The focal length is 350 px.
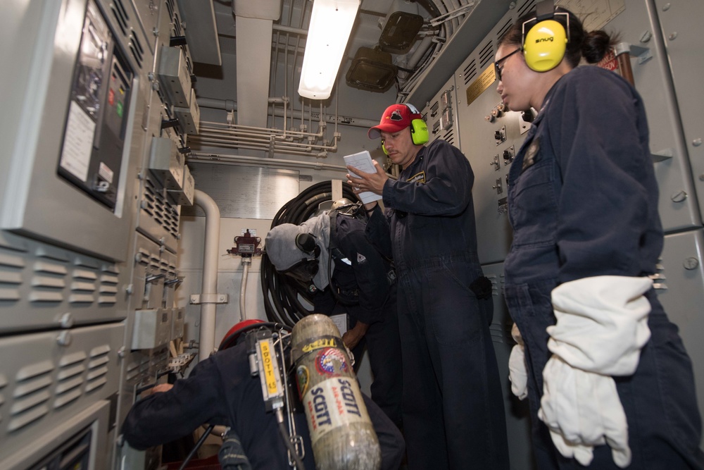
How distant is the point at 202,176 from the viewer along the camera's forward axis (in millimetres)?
3801

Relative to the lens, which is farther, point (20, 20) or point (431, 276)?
point (431, 276)

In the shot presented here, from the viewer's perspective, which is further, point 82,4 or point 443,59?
point 443,59

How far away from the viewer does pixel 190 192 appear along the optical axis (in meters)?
2.39

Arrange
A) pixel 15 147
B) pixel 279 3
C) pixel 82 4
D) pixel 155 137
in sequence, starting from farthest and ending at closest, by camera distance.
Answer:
pixel 279 3 → pixel 155 137 → pixel 82 4 → pixel 15 147

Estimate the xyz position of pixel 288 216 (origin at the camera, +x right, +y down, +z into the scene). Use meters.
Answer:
(-0.67, -0.19, 3.68)

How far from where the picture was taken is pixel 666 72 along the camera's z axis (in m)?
1.27

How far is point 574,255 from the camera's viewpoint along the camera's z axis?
858 millimetres

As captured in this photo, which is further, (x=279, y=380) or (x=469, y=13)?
(x=469, y=13)

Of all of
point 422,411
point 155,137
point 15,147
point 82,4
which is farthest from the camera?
point 422,411

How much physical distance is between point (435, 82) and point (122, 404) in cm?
307

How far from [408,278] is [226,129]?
274 cm

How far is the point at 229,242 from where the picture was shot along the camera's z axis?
3.71 m

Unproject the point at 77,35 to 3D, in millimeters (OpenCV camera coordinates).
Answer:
(-744, -539, 950)

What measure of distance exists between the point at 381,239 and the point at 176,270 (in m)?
1.43

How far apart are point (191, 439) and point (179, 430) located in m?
1.24

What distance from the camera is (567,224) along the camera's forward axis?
914 mm

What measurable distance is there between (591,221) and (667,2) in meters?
1.08

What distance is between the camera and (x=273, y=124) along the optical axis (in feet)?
13.2

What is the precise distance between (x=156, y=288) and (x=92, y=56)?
1.10 m

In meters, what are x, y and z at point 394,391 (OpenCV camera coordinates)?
(0.34, 1.23, 2.77)

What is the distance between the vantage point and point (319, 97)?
3426 millimetres

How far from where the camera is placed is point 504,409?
193cm
